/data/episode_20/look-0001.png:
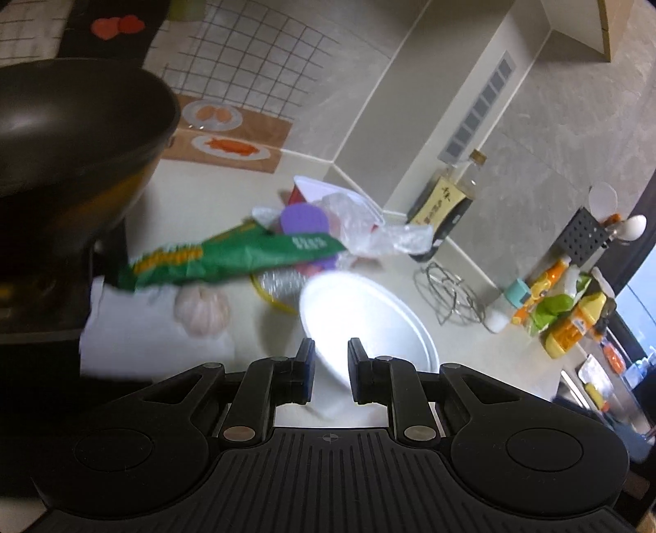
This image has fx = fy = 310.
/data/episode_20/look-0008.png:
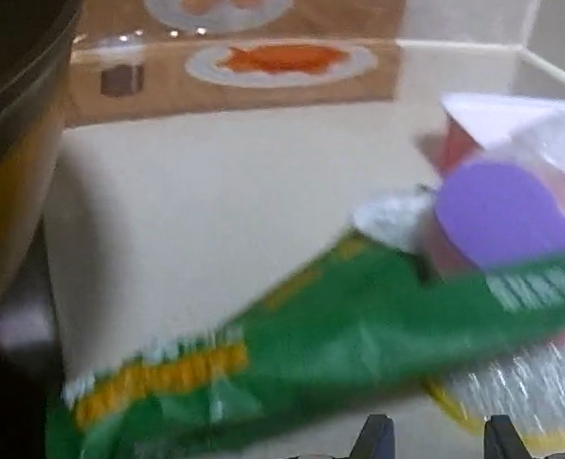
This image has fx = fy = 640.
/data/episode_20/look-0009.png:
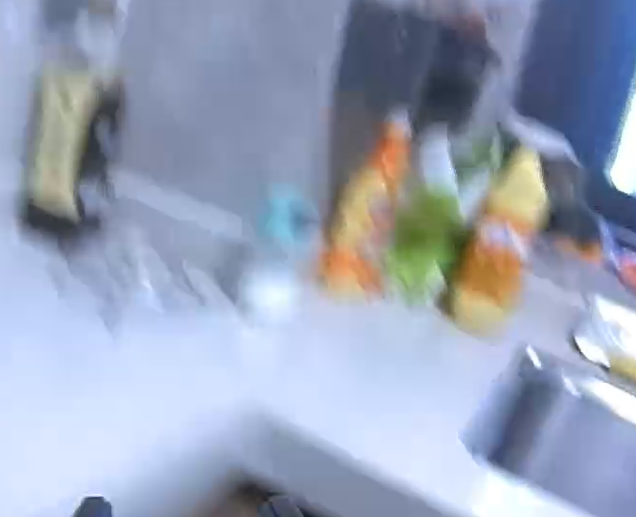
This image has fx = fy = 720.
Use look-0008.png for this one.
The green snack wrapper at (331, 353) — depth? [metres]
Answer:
About 0.226 metres from the camera.
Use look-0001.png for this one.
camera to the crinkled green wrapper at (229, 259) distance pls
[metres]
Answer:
The depth is 0.291 metres.
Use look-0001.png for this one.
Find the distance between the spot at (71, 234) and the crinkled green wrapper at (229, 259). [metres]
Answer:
0.169 metres or so.
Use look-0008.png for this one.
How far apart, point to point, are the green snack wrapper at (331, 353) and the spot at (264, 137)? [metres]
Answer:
About 0.293 metres apart.
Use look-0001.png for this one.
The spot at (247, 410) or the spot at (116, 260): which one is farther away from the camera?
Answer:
It's the spot at (116, 260).
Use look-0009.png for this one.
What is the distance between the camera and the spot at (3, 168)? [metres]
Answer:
0.697 metres from the camera.
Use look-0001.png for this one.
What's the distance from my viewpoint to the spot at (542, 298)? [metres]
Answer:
The camera is 0.676 metres from the spot at (542, 298).
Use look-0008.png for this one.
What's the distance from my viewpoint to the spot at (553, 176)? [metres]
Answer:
It's roughly 0.314 metres from the lens.
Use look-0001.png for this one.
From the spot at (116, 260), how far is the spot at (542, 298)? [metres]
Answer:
My estimate is 0.898 metres.
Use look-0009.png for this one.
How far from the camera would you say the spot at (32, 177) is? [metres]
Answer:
0.702 metres from the camera.
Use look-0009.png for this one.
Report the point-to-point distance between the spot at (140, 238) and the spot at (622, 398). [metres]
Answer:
0.587 metres or so.
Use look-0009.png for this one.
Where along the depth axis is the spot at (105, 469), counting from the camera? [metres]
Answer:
Depth: 0.354 metres.
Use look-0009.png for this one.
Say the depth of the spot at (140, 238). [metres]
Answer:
0.783 metres.
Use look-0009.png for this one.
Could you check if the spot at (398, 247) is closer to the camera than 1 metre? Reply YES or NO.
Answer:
YES
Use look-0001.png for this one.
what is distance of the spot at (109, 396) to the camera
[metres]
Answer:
Roughly 0.175 metres from the viewpoint.
